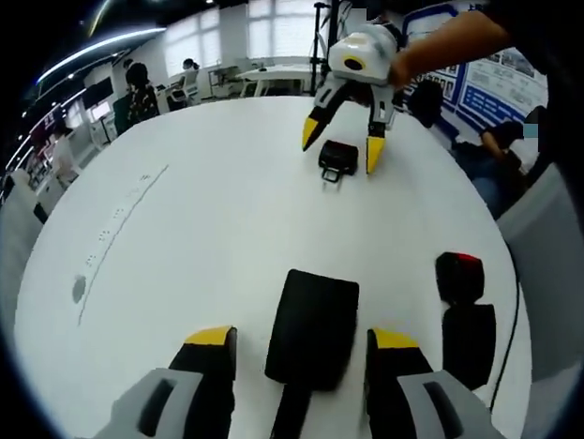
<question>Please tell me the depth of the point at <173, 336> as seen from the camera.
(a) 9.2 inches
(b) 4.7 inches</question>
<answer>b</answer>
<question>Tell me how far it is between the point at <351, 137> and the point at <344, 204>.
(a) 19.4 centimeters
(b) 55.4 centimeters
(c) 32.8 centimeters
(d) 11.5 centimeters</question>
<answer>a</answer>
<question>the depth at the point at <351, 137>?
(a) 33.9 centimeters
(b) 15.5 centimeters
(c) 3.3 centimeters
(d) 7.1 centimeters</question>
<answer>a</answer>
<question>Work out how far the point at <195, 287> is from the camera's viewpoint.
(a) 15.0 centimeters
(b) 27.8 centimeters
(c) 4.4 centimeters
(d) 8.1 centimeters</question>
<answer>a</answer>
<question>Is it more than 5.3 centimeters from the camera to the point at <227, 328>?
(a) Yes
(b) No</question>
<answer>a</answer>
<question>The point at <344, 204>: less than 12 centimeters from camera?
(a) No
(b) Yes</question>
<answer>a</answer>
